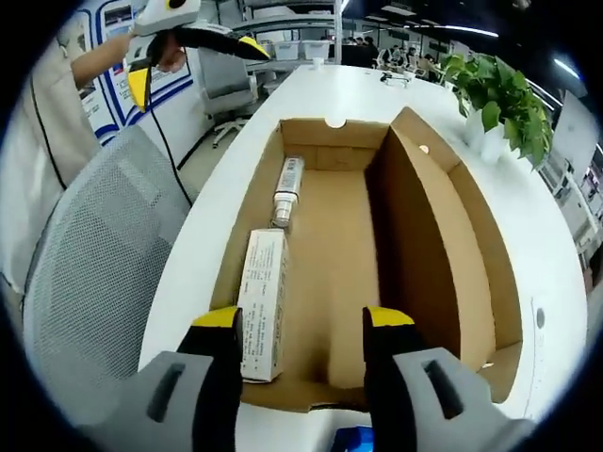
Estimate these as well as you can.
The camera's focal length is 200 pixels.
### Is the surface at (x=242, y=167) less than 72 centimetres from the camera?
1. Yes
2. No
1

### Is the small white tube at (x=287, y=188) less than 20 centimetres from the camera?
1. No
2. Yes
1

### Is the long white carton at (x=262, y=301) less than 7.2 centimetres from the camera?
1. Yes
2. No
2

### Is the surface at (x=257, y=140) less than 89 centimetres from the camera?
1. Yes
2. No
1

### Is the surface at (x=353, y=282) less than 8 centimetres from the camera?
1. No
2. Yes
1

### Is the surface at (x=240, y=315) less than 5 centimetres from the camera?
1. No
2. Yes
1

